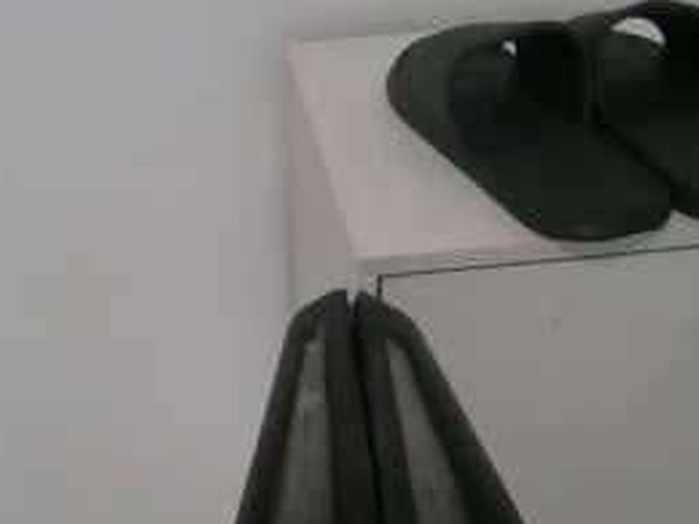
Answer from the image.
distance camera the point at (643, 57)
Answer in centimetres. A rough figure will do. Looks like 42cm.
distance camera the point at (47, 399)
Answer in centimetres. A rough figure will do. Looks like 58cm.
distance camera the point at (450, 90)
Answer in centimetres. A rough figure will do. Looks like 36cm.
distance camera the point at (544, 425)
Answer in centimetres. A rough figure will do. Looks like 35cm.
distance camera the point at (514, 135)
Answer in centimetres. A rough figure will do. Looks like 35cm.
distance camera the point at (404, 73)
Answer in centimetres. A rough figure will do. Looks like 39cm.
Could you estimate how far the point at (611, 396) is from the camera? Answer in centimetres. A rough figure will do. Estimated at 35cm.
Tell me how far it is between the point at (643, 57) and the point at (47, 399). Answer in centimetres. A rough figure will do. Just about 42cm.
